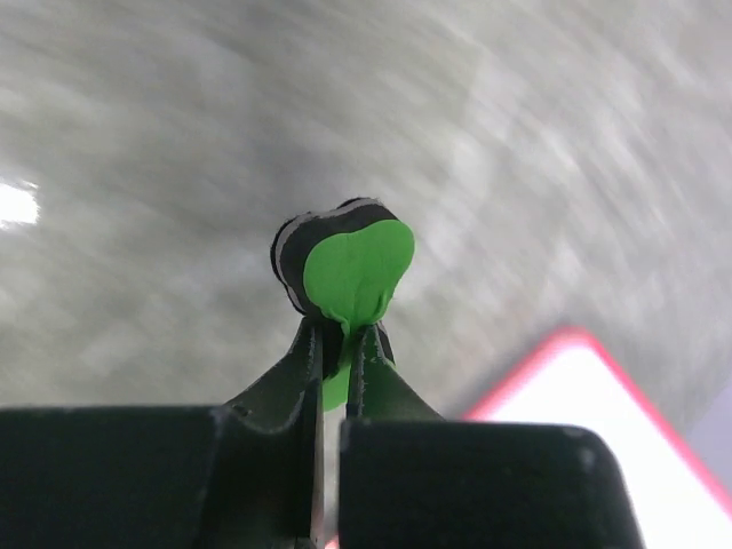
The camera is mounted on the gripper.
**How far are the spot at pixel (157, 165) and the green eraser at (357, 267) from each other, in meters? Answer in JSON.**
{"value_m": 0.084}

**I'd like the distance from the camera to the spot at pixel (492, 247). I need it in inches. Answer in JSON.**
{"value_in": 10.0}

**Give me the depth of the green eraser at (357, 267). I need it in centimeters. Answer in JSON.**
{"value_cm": 12.4}

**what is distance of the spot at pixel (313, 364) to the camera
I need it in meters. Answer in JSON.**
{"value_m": 0.103}

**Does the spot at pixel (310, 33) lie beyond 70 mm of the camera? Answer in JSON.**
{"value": true}

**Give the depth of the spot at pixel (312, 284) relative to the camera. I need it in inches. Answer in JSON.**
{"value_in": 4.7}

